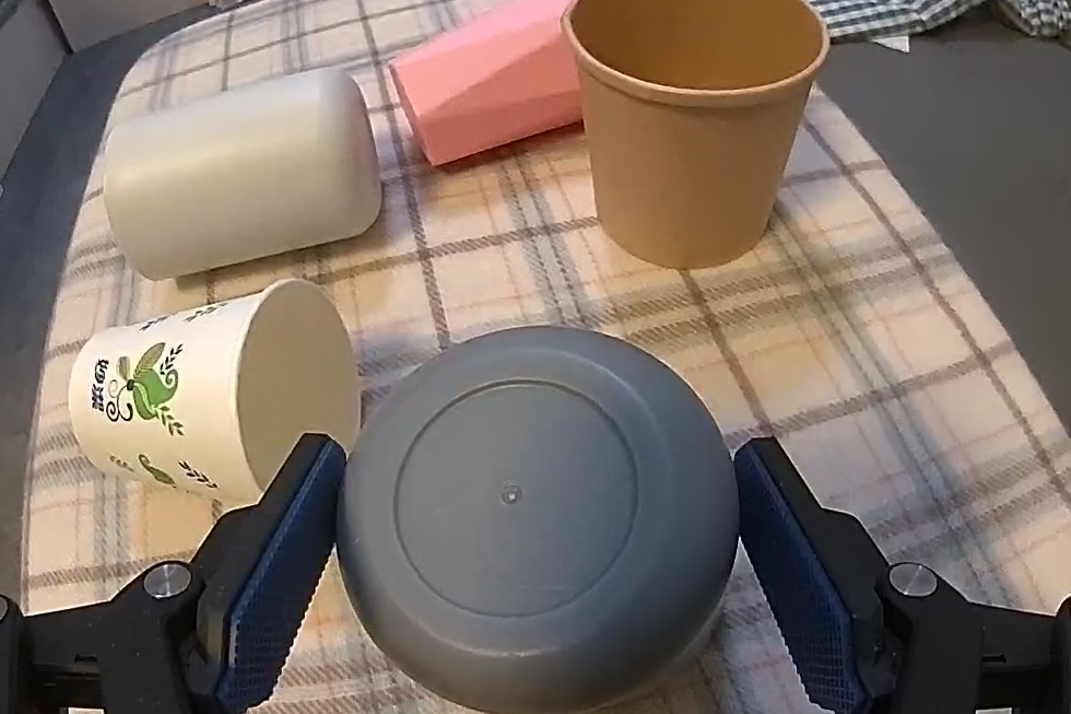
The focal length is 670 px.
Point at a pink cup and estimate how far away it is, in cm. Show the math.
Location: (497, 82)
Opposite edges: (484, 10), (534, 136)
Size in pixels = sqrt((534 - 484)^2 + (136 - 10)^2) = 136 px
Actual size ≈ 5.9 cm
Distance = focal length * actual size / size in pixels = 670 * 5.9 / 136 = 29.1 cm
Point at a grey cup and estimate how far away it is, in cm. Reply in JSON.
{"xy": [536, 514], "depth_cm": 9.7}
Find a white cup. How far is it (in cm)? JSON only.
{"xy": [239, 186], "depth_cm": 22.7}
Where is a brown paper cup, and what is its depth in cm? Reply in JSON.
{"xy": [695, 115], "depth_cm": 18.9}
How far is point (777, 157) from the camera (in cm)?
21.5
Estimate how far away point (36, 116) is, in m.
1.370
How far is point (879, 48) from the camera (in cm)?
67.8
